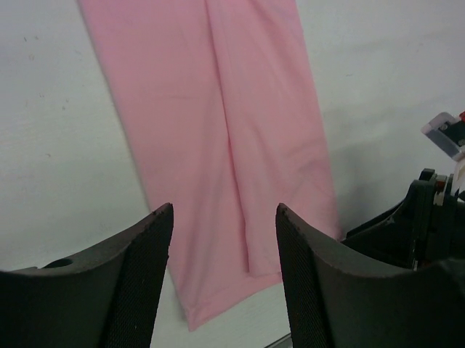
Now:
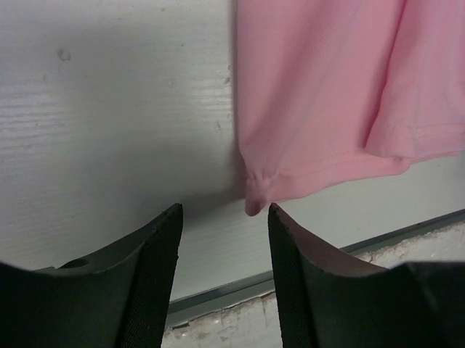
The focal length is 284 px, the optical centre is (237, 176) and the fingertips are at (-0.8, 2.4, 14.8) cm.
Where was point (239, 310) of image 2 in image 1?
out of view
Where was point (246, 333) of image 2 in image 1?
out of view
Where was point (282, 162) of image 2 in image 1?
[201, 295]
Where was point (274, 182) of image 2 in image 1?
[197, 309]
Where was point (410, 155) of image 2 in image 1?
[272, 272]
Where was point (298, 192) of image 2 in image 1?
[214, 312]
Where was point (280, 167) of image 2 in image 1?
[200, 299]
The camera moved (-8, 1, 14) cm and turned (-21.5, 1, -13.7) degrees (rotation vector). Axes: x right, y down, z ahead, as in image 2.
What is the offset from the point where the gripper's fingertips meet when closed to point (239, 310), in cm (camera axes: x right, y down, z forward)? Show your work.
Match in image 1: out of view, so can't triangulate
Depth: about 19.4 cm
Right of the camera: about 0.1 cm
Down from the camera: about 9.3 cm
Offset = (right, down, depth) - fingertips = (0.1, 9.3, 19.4) - (-0.8, 2.4, 14.8) = (0.9, 6.9, 4.6) cm
Between the fingers? no
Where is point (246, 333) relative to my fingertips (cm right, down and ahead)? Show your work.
Match in image 1: out of view, so can't triangulate
Depth: about 20.4 cm
Right of the camera: about 0.7 cm
Down from the camera: about 11.5 cm
Offset = (right, down, depth) - fingertips = (0.7, 11.5, 20.4) - (-0.8, 2.4, 14.8) = (1.5, 9.1, 5.6) cm
Between the fingers? no
